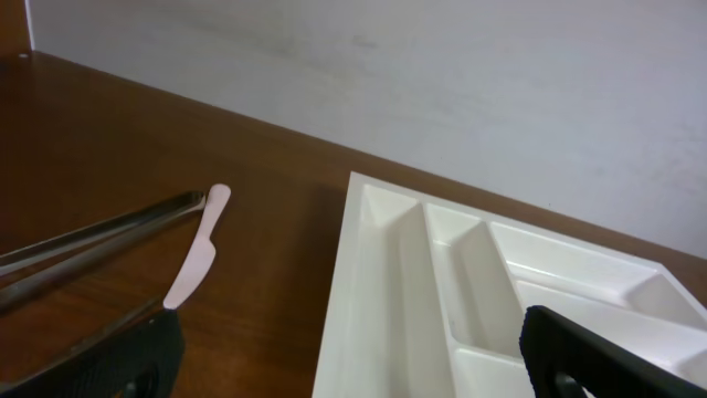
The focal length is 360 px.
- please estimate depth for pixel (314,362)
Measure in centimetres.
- It's 27.0 centimetres away.
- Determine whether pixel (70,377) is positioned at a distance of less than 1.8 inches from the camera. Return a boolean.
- False
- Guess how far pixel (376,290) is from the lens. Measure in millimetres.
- It's about 351 millimetres away.
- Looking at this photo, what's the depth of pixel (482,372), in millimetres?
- The depth is 267 millimetres.
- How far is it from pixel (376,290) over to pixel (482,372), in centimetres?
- 12.0 centimetres
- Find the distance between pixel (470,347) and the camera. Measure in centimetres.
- Depth: 26.6 centimetres.
